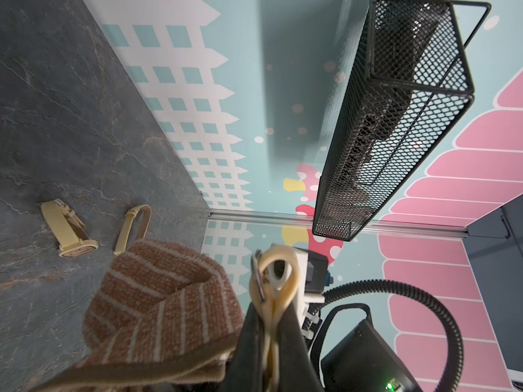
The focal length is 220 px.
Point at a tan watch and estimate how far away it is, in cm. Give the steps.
Pixel: (68, 227)
Edges: (57, 199), (81, 255)
Size in pixels = sqrt((81 - 57)^2 + (255 - 199)^2) = 61 px
Real size ≈ 6.6 cm
Depth = focal length * real size / size in pixels = 220 * 6.6 / 61 = 23.8 cm
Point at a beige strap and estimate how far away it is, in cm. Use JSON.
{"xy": [122, 240], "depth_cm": 31.5}
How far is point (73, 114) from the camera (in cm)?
25.0
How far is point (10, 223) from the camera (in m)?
0.199
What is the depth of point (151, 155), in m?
0.376
